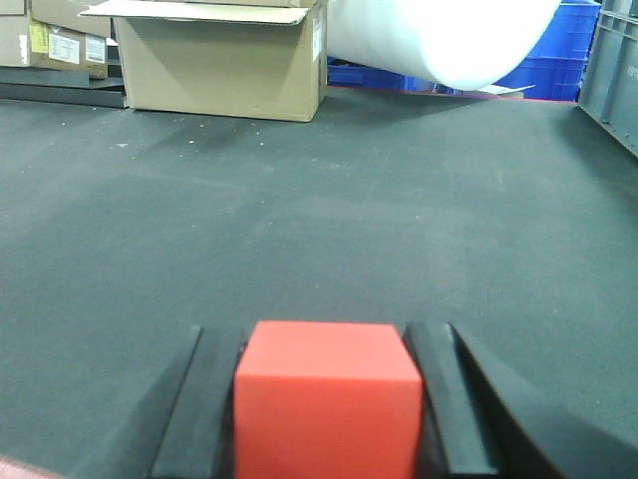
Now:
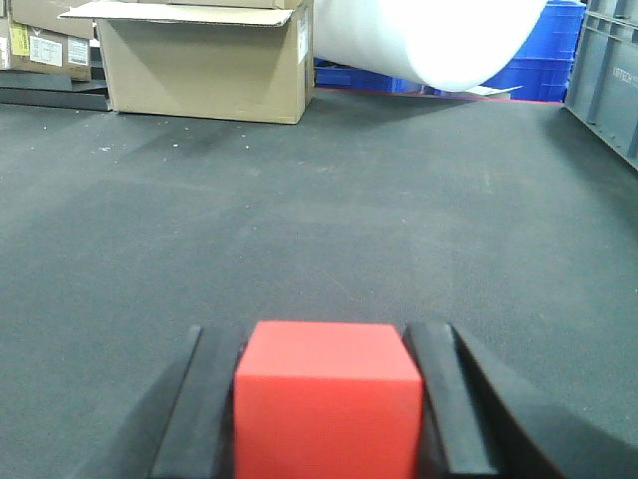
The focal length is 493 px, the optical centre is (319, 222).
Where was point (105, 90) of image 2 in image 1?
[121, 87]
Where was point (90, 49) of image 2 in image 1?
[107, 47]
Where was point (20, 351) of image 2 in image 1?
[45, 339]
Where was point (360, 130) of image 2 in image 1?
[373, 128]
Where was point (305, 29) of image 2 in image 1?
[319, 28]
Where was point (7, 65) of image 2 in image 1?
[26, 62]
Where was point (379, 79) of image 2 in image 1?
[391, 77]
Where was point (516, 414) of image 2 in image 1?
on the gripper
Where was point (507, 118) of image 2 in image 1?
[521, 116]
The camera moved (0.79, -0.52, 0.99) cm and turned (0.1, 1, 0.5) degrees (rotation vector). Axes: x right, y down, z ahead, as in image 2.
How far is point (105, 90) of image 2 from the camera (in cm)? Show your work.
Match in image 1: (121, 87)
Lens distortion: small
Without the rotation = (121, 87) rotated by (-0.1, -1, -0.5) degrees = (110, 89)
Shift in x = 110 - 105 = 5 px, too small to triangulate
Depth: about 122.1 cm
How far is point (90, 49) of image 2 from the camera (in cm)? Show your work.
Match in image 1: (107, 47)
Lens distortion: small
Without the rotation = (107, 47) rotated by (-0.1, -1, -0.5) degrees = (95, 49)
Shift in x = 95 - 90 = 5 px, too small to triangulate
Depth: about 135.0 cm
